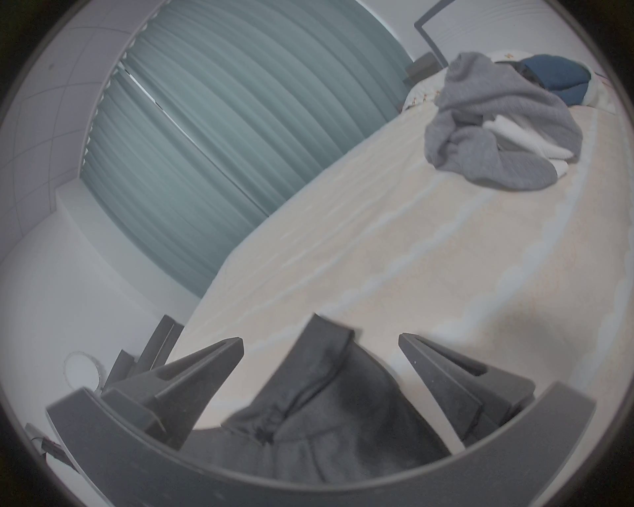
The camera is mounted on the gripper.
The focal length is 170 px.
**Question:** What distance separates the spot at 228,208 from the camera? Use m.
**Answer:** 1.384

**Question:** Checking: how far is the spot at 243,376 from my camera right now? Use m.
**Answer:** 0.181

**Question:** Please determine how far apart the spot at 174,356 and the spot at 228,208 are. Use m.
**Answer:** 1.224

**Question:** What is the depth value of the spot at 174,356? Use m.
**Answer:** 0.497

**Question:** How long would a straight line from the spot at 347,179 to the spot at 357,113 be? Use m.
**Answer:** 0.987

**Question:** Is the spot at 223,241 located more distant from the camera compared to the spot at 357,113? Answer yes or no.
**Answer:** yes

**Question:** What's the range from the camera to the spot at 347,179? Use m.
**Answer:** 0.458

